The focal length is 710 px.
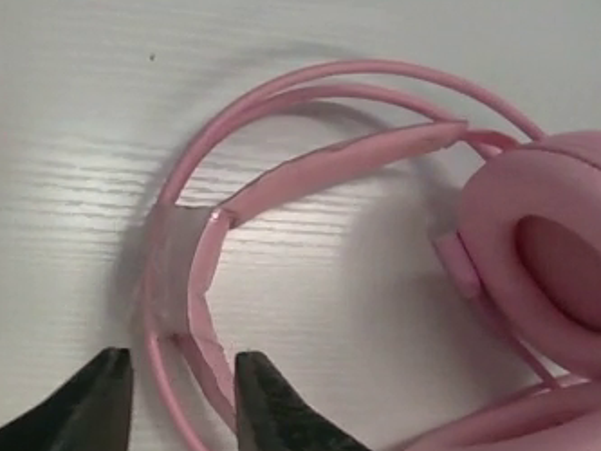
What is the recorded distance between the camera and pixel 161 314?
23.0 cm

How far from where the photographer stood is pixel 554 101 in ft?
1.211

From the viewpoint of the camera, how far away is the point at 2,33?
0.256 metres

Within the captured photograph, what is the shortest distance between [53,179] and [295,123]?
104 mm

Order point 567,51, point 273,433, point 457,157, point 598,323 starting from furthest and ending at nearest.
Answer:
point 567,51, point 457,157, point 598,323, point 273,433

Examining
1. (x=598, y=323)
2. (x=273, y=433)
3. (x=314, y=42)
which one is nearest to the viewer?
(x=273, y=433)

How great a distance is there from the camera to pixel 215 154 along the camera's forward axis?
285 mm

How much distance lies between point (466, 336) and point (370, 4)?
0.154m

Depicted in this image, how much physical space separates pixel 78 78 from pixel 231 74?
63 millimetres

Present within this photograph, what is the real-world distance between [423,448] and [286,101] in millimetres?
154

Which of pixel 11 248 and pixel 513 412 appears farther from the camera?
pixel 513 412

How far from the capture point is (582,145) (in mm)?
259

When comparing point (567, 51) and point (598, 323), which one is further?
point (567, 51)

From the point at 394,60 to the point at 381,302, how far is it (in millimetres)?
107

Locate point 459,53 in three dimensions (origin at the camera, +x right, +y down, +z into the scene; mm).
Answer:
(73, -79, 348)

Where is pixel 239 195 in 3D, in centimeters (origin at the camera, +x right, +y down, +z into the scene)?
(-2.1, -1.0, 24.2)

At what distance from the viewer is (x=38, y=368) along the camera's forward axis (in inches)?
9.49

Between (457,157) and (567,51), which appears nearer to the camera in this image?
(457,157)

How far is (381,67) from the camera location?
321mm

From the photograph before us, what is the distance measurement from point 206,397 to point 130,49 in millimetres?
138

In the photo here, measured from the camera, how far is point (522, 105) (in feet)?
1.180

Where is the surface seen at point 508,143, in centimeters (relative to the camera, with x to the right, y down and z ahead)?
(8.2, -3.2, 30.0)

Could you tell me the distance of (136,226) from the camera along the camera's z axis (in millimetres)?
266
